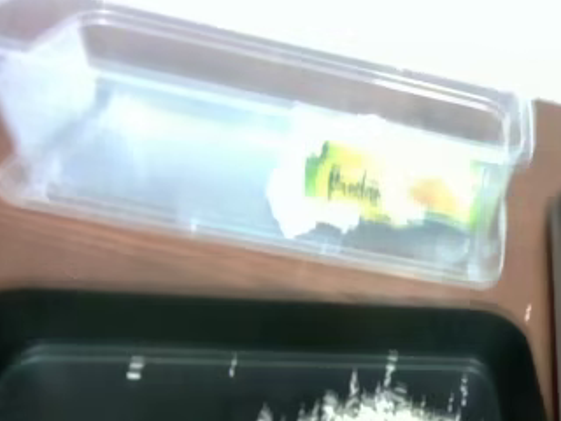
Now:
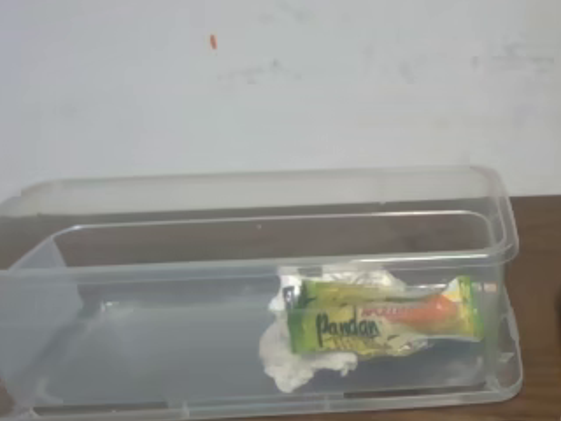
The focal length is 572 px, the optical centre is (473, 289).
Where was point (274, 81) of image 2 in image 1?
out of view
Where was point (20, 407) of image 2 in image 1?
[33, 188]
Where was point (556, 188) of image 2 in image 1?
out of view
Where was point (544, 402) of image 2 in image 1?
[514, 298]
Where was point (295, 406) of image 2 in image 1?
[294, 249]
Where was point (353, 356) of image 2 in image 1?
[355, 219]
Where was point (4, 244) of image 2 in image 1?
[29, 22]
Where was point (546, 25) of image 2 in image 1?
out of view
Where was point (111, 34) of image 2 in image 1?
out of view
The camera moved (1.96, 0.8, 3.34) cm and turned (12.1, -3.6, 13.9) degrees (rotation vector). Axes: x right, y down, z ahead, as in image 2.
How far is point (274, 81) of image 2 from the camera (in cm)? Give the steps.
Same point in image 1: out of view, so can't triangulate
Estimated depth ≈ 54.7 cm
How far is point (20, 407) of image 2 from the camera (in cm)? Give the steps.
Same point in image 1: (33, 188)
Lens distortion: too large to triangulate
Estimated depth ≈ 34.7 cm
